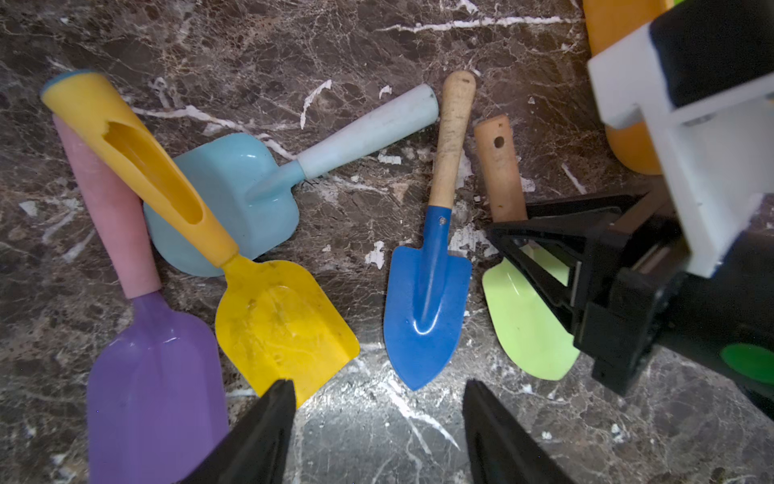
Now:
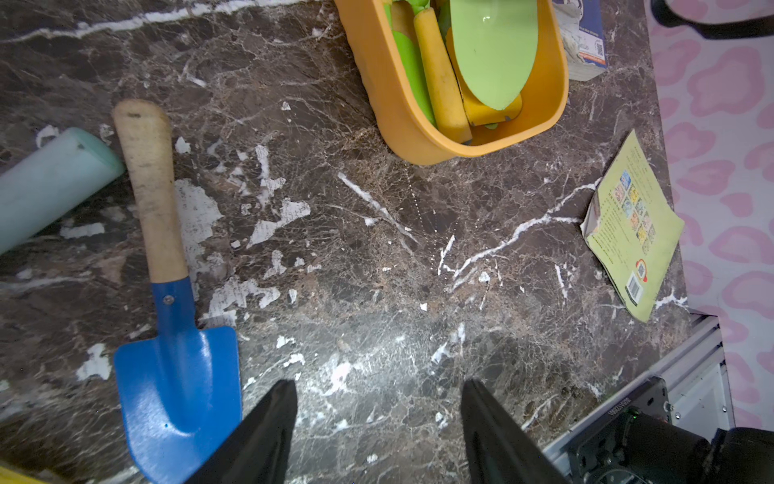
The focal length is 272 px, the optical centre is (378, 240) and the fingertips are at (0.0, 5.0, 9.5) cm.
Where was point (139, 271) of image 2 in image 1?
[413, 198]
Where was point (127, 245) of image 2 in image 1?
[411, 177]
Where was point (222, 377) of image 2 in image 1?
[454, 299]
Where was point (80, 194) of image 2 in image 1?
[413, 129]
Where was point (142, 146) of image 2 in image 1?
[463, 103]
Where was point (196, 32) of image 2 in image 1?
[482, 37]
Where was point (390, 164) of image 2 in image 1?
[606, 167]
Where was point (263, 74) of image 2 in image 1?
[520, 73]
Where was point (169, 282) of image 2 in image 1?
[446, 207]
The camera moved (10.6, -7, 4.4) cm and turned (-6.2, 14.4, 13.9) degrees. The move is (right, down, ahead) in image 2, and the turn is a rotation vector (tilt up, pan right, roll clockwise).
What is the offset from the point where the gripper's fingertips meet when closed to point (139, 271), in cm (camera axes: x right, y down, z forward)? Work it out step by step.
In image 1: (413, 198)
Lens distortion: small
Corrected for the turn = (413, 198) rotated by (6.2, -14.4, -13.9) degrees = (330, 168)
Parallax in x = 330 - 139 = 191 px
Pixels from centre = 330 - 378 = -48 px
Depth = (focal length * move right - pixels from centre * move ahead) / parallax = (272 * 10.6 - (-48) * 4.4) / 191 = (2883.2 - (-211.2)) / 191 = 3094.4 / 191 = 16.2 cm
Right of the camera ≈ -14.3 cm
Down from the camera ≈ 1.7 cm
Offset = (right, down, depth) - fingertips = (-14.3, 1.7, 16.2) - (0.0, 5.0, 9.5) = (-14.3, -3.3, 6.7) cm
If I closed now, would that point be between the fingertips? no
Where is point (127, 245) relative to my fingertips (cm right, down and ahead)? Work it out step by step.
In image 1: (411, 177)
Lens distortion: small
Corrected for the turn = (411, 177) rotated by (6.2, -14.4, -13.9) degrees = (322, 147)
Parallax in x = 322 - 127 = 195 px
Pixels from centre = 322 - 378 = -56 px
Depth = (focal length * move right - pixels from centre * move ahead) / parallax = (272 * 10.6 - (-56) * 4.4) / 195 = (2883.2 - (-246.4)) / 195 = 3129.6 / 195 = 16.0 cm
Right of the camera = (x - centre x) * depth / focal length = (127 - 378) * 16.0 / 272 = -14.8 cm
Down from the camera = (y - centre y) * depth / focal length = (245 - 240) * 16.0 / 272 = 0.3 cm
Offset = (right, down, depth) - fingertips = (-14.8, 0.3, 16.0) - (0.0, 5.0, 9.5) = (-14.8, -4.7, 6.5) cm
If I closed now, would that point be between the fingertips? no
